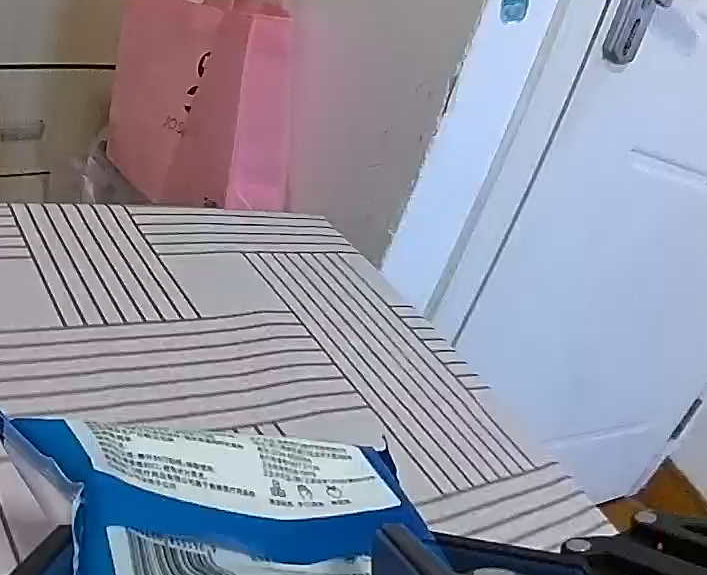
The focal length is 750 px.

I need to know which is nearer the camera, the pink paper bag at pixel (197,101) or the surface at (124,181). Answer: the pink paper bag at pixel (197,101)
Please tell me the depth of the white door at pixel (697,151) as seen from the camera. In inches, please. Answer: 35.5 inches
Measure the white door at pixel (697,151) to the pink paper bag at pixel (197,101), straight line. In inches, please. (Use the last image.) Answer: 25.0 inches
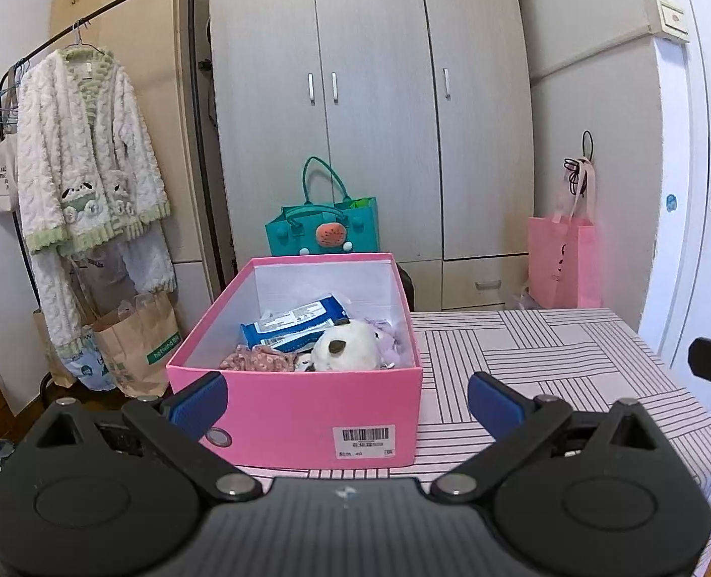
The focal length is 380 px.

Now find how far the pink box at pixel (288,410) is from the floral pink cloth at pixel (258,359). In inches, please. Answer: 4.6 inches
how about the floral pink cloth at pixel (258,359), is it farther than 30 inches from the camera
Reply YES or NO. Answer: NO
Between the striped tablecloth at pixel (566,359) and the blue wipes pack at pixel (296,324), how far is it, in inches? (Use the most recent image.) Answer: 14.0 inches
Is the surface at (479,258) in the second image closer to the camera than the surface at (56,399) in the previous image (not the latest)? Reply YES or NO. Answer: NO
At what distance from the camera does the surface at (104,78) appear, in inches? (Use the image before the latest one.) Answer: 44.1 inches
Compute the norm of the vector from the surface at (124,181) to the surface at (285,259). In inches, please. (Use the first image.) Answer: 26.7 inches
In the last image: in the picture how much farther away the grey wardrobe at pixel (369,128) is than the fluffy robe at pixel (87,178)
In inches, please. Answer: 9.6 inches
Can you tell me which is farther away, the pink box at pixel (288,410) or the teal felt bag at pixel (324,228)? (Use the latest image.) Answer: the teal felt bag
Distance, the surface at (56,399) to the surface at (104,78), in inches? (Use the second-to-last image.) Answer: 38.0 inches
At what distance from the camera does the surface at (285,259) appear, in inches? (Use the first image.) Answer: 17.8 inches
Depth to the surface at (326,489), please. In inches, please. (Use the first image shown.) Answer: 7.5 inches
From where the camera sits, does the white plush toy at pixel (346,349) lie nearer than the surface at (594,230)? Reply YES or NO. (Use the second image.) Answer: YES
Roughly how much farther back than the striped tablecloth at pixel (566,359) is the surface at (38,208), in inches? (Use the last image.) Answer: 10.7 inches
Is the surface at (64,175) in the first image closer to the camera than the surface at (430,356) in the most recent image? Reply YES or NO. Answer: NO
